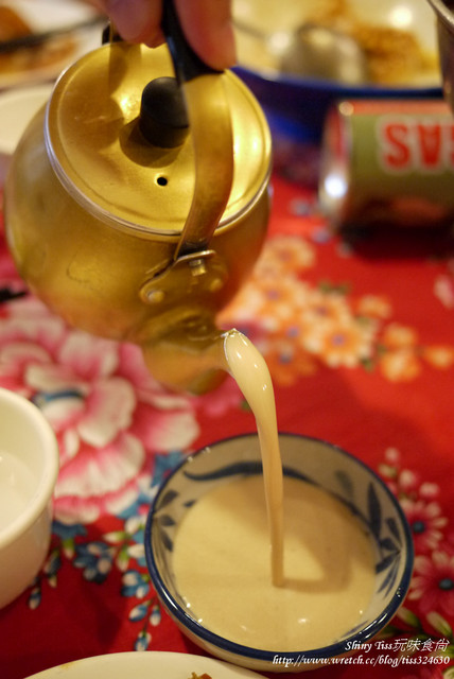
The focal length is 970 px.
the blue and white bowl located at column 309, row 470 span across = 4 inches.
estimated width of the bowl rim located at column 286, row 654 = 4 inches.
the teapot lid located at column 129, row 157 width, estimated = 4 inches.
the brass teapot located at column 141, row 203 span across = 6 inches.
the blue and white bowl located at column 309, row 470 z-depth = 19 inches.
